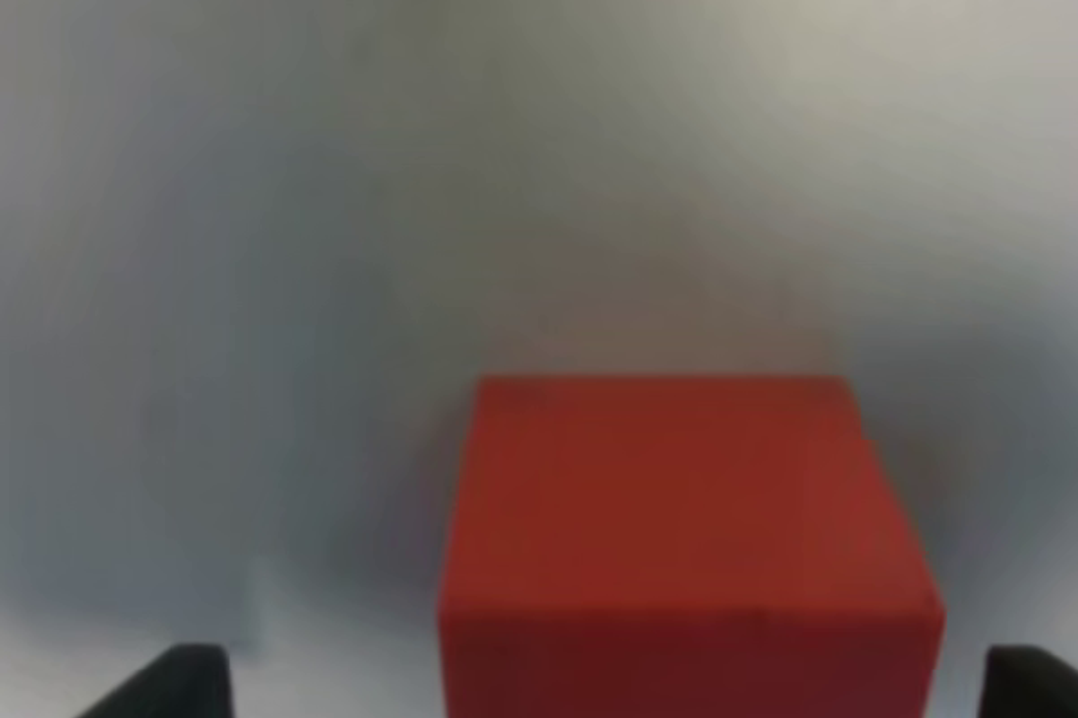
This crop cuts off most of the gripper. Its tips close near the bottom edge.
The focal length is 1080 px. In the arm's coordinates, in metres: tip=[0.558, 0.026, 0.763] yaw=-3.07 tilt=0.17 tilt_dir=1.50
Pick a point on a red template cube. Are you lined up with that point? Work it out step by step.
Red template cube: pixel (691, 616)
Where the gripper would land: (613, 683)
Gap right in the image: about 0.007 m
Gap up in the image: about 0.026 m
Image right, in the arm's axes = (cos(yaw), sin(yaw)) = (cos(-3.07), sin(-3.07)) = (-0.997, -0.072)
Image up, in the arm's axes = (-sin(yaw), cos(yaw)) = (0.072, -0.997)
Move = gap right * image right + gap up * image up = 0.007 * (-0.997, -0.072) + 0.026 * (0.072, -0.997) = (-0.005, -0.026) m
Goal = tip + move = (0.558, 0.026) + (-0.005, -0.026) = (0.553, 0.000) m
Distance to move = sqrt((-0.005)^2 + (-0.026)^2) = 0.026 m
Lined up (within 0.02 m)? 0.026 >= 0.02, so no
